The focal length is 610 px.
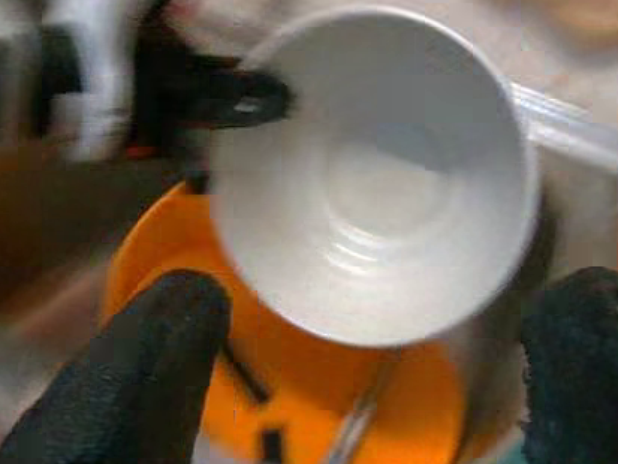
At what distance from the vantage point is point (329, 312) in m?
0.338

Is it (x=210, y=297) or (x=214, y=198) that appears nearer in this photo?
(x=210, y=297)

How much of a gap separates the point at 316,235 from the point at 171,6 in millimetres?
151

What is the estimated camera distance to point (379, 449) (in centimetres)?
39.1

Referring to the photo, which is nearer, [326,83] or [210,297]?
[210,297]

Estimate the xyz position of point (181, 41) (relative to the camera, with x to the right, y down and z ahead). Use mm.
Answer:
(-60, -89, 284)

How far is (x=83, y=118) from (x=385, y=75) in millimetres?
158

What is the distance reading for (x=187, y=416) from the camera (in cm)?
8.3

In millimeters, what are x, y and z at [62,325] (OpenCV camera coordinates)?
(-173, 65, 425)

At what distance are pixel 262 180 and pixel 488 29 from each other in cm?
32.2

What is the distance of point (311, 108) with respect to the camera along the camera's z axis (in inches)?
13.63

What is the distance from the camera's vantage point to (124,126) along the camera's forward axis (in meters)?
0.275

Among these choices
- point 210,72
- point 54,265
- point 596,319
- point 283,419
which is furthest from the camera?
point 54,265

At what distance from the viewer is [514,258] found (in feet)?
0.978

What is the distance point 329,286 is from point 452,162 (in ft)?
0.324

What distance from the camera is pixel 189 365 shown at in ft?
0.273

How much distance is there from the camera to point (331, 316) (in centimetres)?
33.6

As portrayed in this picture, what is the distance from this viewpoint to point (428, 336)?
318mm

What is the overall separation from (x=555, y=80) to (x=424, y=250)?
0.963 feet

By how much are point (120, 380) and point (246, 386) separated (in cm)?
35.8

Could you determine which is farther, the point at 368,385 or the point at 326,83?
the point at 368,385

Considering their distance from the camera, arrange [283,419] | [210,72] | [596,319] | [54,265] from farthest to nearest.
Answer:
[54,265] > [283,419] > [210,72] > [596,319]

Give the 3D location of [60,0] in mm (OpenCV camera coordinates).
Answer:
(-107, -100, 262)
